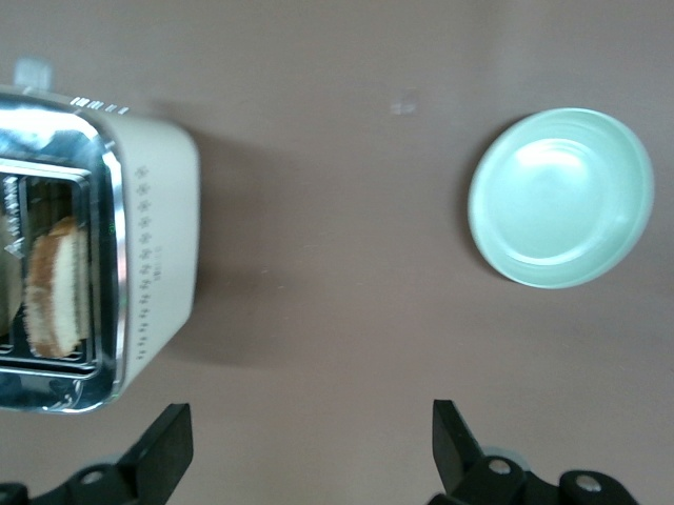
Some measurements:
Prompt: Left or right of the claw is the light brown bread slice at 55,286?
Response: Easy: left.

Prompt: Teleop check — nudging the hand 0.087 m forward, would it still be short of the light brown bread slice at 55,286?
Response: Yes.

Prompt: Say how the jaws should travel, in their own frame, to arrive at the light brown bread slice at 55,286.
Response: Move 0.184 m to the left, 0.032 m up and 0.114 m forward.

